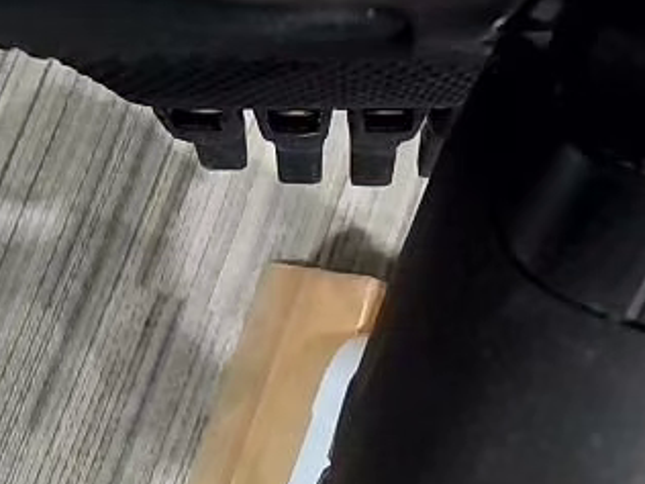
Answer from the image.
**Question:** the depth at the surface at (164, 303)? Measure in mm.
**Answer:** 552 mm

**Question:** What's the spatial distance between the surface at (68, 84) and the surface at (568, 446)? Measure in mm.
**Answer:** 513 mm

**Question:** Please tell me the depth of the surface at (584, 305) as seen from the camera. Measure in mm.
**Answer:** 61 mm

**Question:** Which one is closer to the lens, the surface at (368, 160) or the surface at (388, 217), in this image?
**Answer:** the surface at (368, 160)

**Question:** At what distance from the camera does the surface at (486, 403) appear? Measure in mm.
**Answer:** 68 mm

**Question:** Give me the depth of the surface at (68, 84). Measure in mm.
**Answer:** 502 mm

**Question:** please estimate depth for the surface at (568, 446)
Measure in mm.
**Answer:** 68 mm

